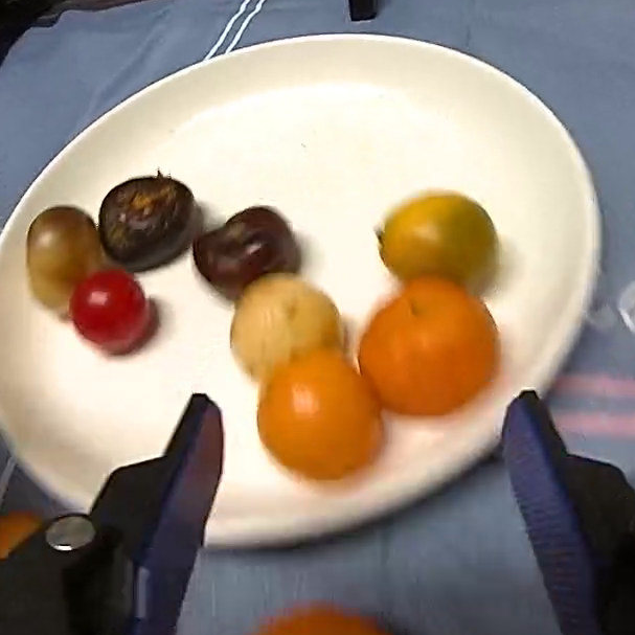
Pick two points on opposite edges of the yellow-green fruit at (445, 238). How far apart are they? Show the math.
True size ≈ 4.1 cm
Edge pixels: (381, 230), (497, 246)
Size in the image = √((497 - 381)² + (246 - 230)²) = 117 px
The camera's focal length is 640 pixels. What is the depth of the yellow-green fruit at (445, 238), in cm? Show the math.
Depth = focal length · true size / size in the image = 640 · 4.1 / 117 = 22.4 cm
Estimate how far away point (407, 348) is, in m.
0.187
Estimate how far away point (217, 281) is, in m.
0.242
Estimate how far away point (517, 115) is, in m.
0.265
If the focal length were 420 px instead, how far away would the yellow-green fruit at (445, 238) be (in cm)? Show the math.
Depth = focal length · true size / size in the image = 420 · 4.1 / 117 = 14.7 cm
